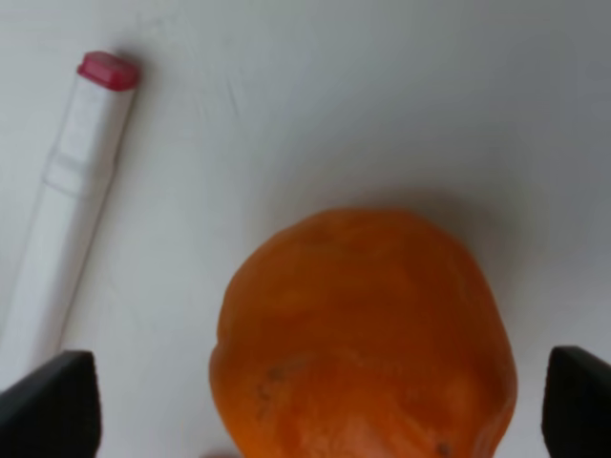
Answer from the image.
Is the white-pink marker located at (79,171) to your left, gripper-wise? Yes
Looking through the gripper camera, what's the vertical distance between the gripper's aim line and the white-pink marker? Up 2.6 centimetres
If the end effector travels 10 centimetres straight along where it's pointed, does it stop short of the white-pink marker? No
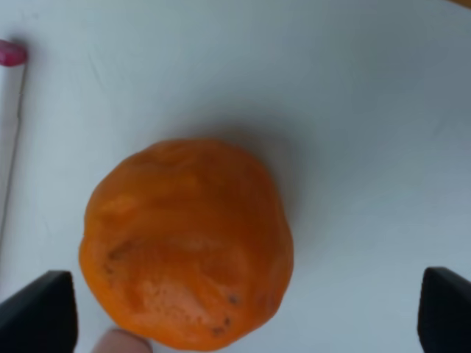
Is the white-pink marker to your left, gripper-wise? Yes
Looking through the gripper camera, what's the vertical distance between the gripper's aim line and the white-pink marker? Up 5.1 centimetres
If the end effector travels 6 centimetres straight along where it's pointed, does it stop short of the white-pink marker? Yes
